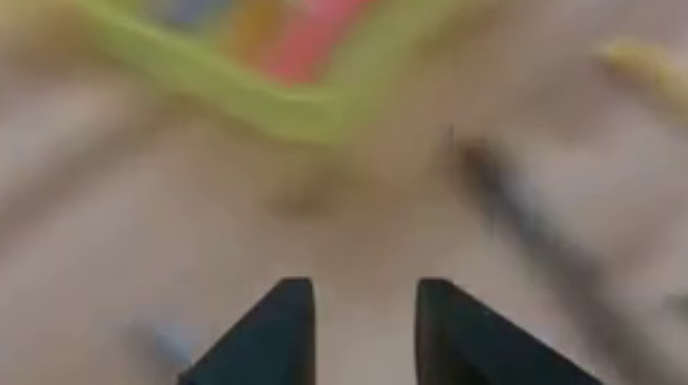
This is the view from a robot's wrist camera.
Report the point-to-point distance between point (487, 144) and point (638, 351).
[A] 10.4 cm [B] 38.4 cm [C] 19.9 cm [D] 5.4 cm
[A]
Which is closer to the camera if you compare point (44, 300) and point (517, 159)?
[A] point (44, 300) [B] point (517, 159)
[A]
Give me the range from the camera to point (638, 351).
[A] 67.7 cm [B] 14.6 cm [C] 31.5 cm
[C]
How far is point (414, 36) from where the picture was taken?
[A] 79.0 cm [B] 26.6 cm [C] 38.3 cm [D] 55.0 cm
[C]
Please give distance of point (94, 270) from point (676, 363).
[A] 22.1 cm [B] 48.2 cm [C] 10.1 cm [D] 4.6 cm
[A]
